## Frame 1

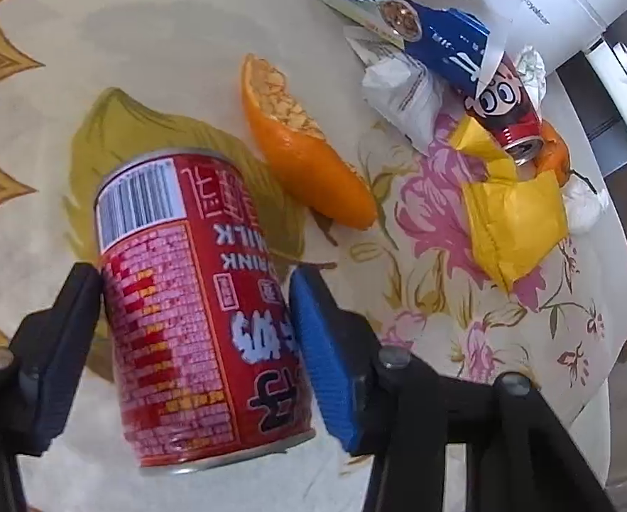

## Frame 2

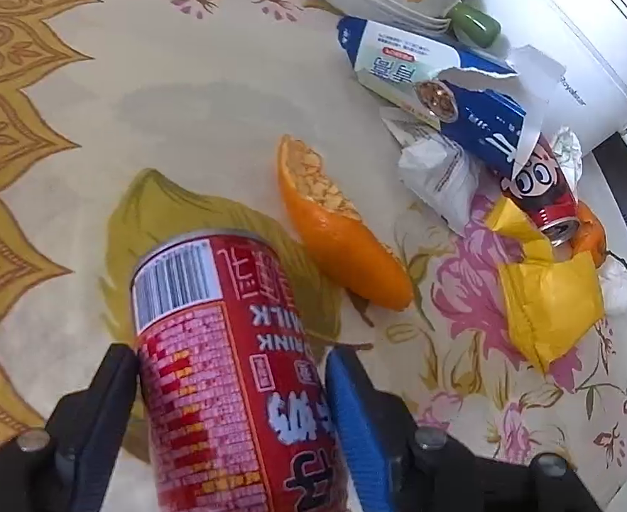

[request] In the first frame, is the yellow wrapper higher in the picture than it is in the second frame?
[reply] yes
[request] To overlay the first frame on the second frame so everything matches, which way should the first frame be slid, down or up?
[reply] down
